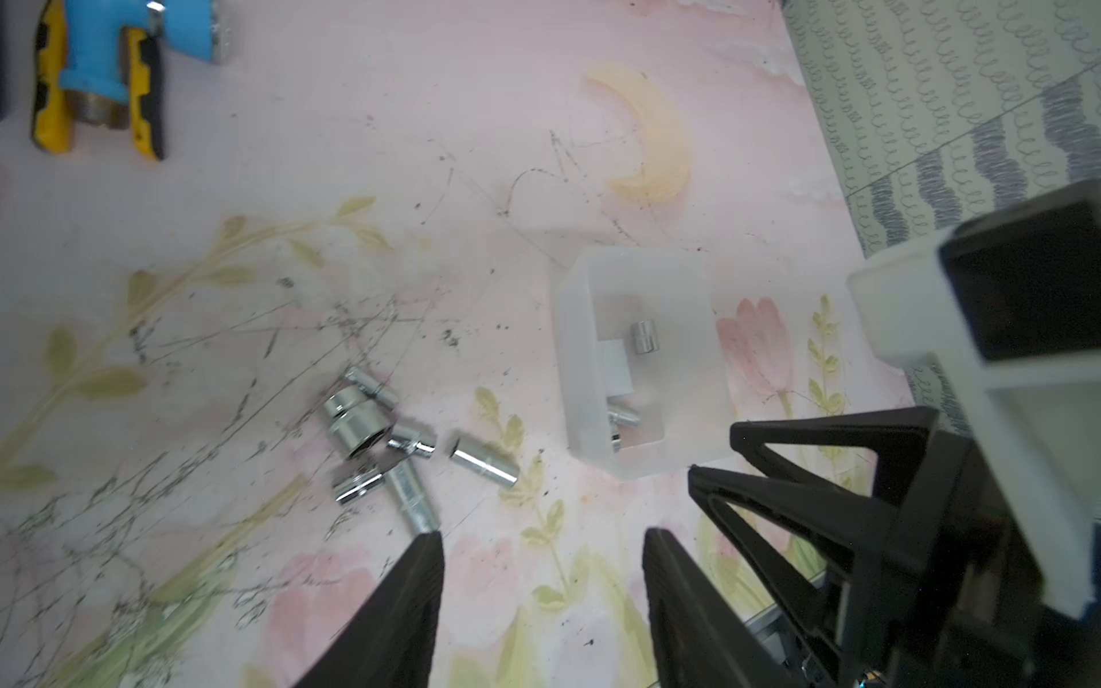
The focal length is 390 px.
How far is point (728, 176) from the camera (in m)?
0.449
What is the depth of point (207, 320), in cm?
23.2
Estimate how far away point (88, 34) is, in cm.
21.1
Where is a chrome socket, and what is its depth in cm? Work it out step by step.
Location: (472, 454)
Opposite edges: (453, 445), (518, 478)
Apparent size = sqrt((518 - 453)^2 + (478 - 445)^2) = 73 px
True size ≈ 4.9 cm
Distance from the camera = focal length * true size / apparent size = 390 * 4.9 / 73 = 26.2 cm
